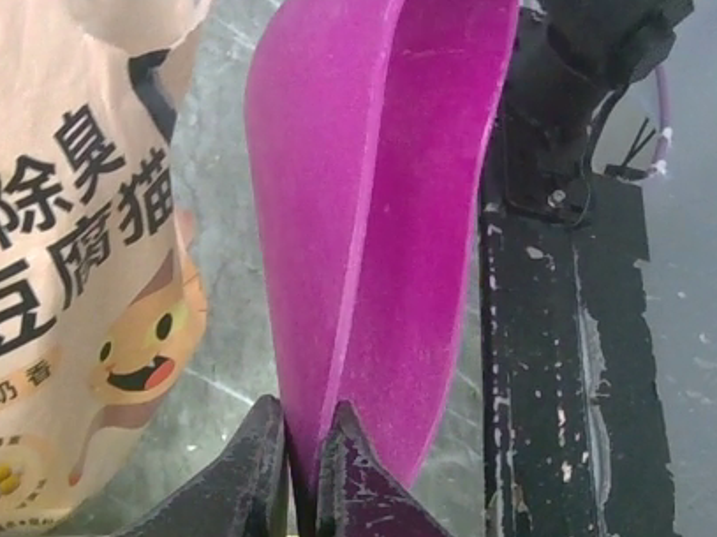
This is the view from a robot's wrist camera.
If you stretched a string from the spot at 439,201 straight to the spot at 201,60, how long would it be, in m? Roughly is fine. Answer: ~0.37 metres
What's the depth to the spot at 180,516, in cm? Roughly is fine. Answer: ~9 centimetres
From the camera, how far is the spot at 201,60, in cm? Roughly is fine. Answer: ~51 centimetres
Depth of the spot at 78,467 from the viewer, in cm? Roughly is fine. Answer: ~28 centimetres
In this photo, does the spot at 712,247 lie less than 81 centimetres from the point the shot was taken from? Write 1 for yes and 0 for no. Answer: 1
